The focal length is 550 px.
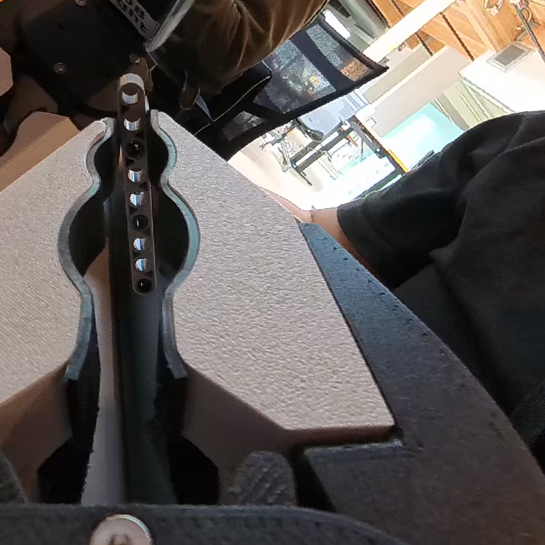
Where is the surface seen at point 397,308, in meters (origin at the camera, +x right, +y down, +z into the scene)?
(0.017, 0.004, 0.088)

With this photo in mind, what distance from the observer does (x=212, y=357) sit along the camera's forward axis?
2.99 inches

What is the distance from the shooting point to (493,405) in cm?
7.9

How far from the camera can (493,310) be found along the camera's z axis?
0.37m

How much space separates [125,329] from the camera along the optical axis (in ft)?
1.01

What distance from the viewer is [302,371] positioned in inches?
3.03

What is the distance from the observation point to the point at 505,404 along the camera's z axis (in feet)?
1.13

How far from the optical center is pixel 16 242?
8.5 centimetres

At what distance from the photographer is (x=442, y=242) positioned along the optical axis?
1.442 ft

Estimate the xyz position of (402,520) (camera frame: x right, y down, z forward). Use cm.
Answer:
(1.2, 2.4, 6.6)

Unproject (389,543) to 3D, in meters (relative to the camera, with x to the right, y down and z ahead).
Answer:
(0.009, 0.024, 0.060)

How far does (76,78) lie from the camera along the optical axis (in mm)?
239
